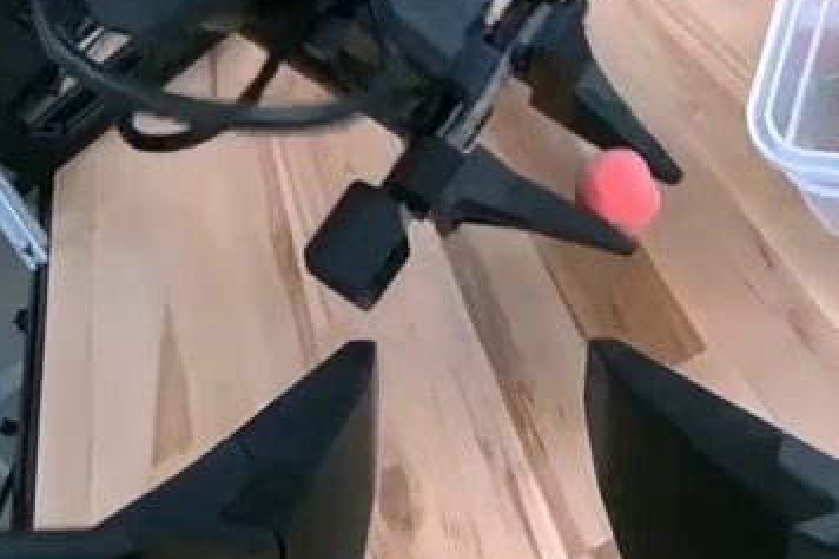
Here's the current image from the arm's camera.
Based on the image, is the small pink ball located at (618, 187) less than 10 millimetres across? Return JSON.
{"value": false}
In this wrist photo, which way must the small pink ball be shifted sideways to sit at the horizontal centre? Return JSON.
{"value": "left"}
